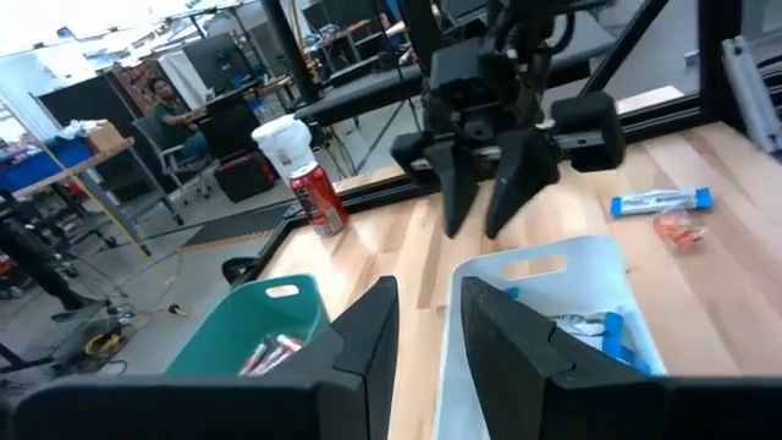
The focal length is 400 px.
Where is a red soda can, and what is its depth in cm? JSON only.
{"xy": [310, 185], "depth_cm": 65.8}
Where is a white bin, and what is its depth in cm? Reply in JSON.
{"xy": [584, 289], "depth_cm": 34.6}
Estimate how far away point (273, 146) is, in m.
3.736
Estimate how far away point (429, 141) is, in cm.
34.2
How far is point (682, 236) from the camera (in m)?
0.384
